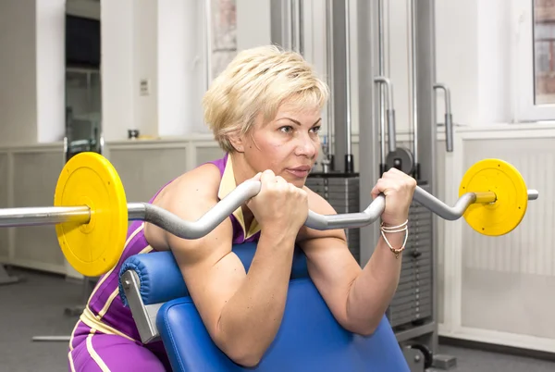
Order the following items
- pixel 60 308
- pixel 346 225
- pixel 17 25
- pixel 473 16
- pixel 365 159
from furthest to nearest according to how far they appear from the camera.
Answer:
1. pixel 17 25
2. pixel 60 308
3. pixel 473 16
4. pixel 365 159
5. pixel 346 225

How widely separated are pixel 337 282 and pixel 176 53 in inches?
158

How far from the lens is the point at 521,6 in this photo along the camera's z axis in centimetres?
354

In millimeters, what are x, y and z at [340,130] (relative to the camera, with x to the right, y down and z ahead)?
(299, -259, 3311)

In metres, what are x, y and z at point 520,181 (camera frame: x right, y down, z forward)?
(0.58, -0.01, 1.69)

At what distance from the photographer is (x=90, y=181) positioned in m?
1.09

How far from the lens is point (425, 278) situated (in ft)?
10.5

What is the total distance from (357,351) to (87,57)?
3.96 meters

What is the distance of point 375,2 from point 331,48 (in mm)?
976

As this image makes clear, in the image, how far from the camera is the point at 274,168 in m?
1.44

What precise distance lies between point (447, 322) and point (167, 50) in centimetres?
290

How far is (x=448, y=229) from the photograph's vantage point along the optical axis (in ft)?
11.4

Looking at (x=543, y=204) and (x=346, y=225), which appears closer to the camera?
(x=346, y=225)

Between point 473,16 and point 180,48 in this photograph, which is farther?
point 180,48

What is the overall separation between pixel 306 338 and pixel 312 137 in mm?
410

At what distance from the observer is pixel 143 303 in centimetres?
128

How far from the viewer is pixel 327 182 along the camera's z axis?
9.91ft

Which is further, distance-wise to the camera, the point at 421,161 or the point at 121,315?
the point at 421,161

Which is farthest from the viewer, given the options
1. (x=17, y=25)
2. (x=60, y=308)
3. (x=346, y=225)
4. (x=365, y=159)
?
(x=17, y=25)

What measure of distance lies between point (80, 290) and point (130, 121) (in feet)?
4.37

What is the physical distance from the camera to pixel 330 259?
5.08 ft

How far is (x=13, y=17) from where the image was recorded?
5.98 meters

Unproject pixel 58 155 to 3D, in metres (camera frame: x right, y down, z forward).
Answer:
(-1.73, -0.24, 5.56)
